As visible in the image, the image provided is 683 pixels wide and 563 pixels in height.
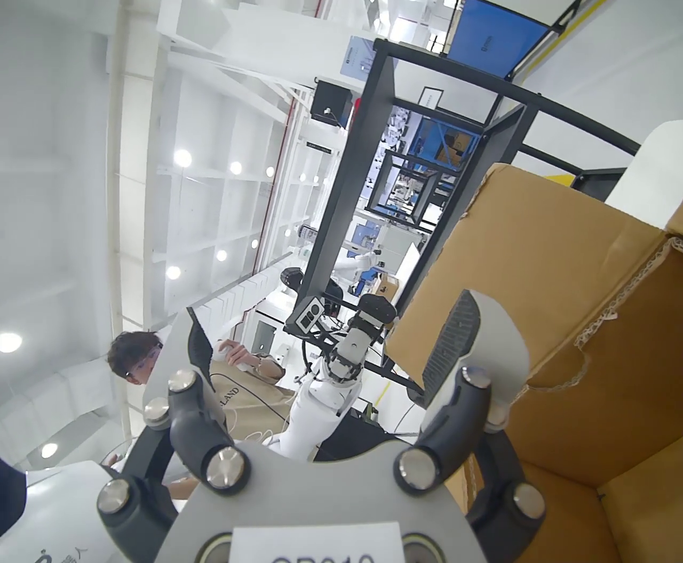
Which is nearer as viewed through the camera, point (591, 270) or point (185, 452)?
point (185, 452)

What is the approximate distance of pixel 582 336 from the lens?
0.566 feet

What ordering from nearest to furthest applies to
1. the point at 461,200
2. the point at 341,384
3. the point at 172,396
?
the point at 172,396 → the point at 341,384 → the point at 461,200

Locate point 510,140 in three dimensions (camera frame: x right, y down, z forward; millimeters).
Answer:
(379, -300, 509)

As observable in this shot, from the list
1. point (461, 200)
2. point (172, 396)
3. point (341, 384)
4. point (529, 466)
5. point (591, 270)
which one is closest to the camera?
point (172, 396)

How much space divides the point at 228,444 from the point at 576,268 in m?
0.227

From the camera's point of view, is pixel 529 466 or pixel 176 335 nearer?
pixel 176 335

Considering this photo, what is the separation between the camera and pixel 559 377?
7.56 inches

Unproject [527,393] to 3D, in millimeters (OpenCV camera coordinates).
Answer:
(165, 91, 207)

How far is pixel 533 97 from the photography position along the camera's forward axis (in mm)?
470

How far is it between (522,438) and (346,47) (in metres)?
3.721

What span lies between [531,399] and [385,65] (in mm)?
647

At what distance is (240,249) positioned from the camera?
5.446m

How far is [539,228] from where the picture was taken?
174 mm

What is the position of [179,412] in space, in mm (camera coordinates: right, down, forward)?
(-42, 36, 73)

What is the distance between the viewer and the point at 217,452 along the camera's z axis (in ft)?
0.200

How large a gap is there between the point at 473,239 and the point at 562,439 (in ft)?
0.628

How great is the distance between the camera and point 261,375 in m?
0.998

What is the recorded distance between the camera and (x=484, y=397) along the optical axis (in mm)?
69

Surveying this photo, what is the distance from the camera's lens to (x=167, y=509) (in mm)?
69

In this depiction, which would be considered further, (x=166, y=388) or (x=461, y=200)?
(x=461, y=200)

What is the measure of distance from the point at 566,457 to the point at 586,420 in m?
0.051
